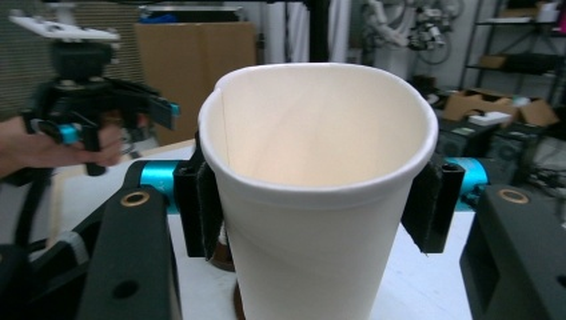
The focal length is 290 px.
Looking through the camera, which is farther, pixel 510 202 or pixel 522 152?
pixel 522 152

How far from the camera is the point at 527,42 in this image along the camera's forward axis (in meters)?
2.63

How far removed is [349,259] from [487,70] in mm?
3591

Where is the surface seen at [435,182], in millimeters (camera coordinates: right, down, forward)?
(41, 6, 77)

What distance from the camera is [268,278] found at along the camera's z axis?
7.9 cm

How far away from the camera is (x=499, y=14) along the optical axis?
276.8 centimetres

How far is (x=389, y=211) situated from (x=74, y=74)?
348 millimetres

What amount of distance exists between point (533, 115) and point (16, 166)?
2785 mm

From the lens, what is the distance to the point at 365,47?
11.848ft

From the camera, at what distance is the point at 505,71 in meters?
2.68

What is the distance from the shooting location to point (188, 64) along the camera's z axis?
6.630ft

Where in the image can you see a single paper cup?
(321,154)

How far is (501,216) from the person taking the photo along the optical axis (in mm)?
61

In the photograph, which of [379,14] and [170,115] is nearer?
[170,115]

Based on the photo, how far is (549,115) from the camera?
215.8 cm

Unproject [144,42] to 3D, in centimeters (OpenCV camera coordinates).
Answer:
(-88.7, -75.7, 185.5)

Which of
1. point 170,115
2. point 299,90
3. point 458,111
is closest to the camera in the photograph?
point 299,90

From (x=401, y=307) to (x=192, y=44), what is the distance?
6.816 feet
